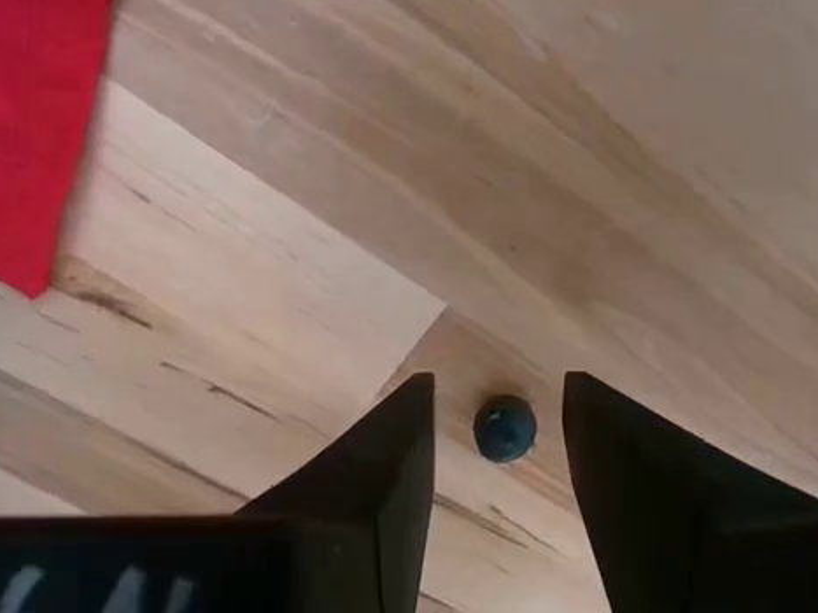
Prompt: How distant is the tiny dark blue ball from the gripper fingertips in cm? Number only.
Response: 2.4

